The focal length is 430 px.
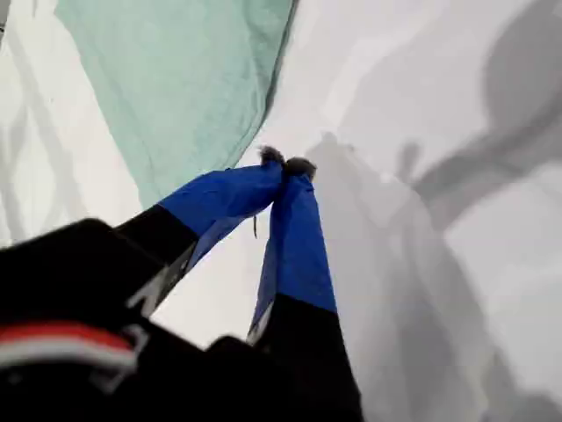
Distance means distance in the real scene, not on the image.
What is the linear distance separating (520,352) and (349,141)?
10.5 cm

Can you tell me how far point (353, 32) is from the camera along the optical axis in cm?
18.9

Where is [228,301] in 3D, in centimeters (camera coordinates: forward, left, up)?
(25.4, 2.9, -5.3)

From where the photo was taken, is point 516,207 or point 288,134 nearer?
point 516,207

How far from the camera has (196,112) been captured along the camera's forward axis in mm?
255

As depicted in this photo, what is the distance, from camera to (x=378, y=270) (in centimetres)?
18.8

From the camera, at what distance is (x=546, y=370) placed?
0.15 meters

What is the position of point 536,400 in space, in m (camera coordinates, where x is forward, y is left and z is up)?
(0.151, -0.090, -0.066)

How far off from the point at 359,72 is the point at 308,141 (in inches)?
1.54

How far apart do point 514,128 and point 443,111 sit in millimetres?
26

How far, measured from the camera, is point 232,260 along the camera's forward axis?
9.85 inches

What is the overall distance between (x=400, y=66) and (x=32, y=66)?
1.242ft

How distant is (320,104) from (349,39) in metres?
0.03

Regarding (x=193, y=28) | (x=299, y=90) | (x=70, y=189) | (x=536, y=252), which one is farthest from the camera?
(x=70, y=189)

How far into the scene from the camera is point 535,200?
147 mm

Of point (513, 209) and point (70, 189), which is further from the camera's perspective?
point (70, 189)

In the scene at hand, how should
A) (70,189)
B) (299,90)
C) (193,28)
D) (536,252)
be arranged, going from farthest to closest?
(70,189)
(193,28)
(299,90)
(536,252)

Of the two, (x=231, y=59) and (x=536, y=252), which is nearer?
(x=536, y=252)

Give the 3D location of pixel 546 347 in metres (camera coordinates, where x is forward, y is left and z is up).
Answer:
(0.148, -0.092, -0.047)

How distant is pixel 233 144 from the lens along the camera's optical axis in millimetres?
238

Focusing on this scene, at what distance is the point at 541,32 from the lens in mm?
143

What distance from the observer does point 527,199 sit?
14.9 centimetres

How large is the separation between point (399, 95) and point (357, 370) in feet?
0.40
